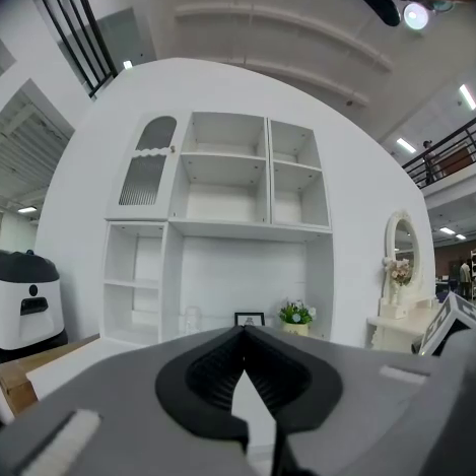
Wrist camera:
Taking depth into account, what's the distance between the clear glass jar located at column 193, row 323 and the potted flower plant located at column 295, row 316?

Roughly 0.460 metres

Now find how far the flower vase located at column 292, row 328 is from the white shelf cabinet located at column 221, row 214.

Roughly 0.680 metres

